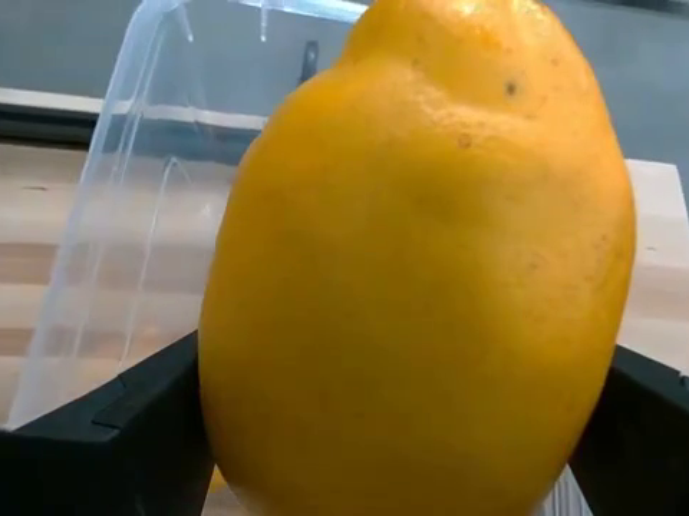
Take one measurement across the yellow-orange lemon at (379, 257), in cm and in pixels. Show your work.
Actual size ≈ 6.6 cm
Endpoints: (214, 257), (633, 257)
Apparent size = 633 - 214 = 419 px
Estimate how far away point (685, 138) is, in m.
1.525
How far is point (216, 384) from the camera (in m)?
0.076
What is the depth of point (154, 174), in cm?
32.8
